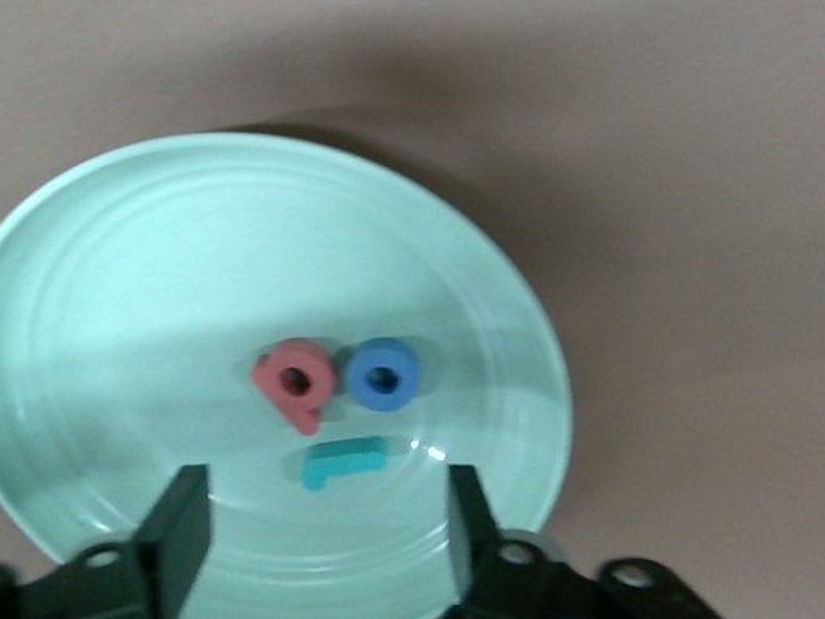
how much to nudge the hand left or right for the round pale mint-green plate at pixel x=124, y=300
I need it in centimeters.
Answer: left: 6.9 cm
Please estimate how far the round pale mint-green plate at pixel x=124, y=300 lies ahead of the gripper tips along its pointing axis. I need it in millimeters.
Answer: 39 mm
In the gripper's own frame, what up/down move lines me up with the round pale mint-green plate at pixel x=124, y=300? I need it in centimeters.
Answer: up: 4.6 cm
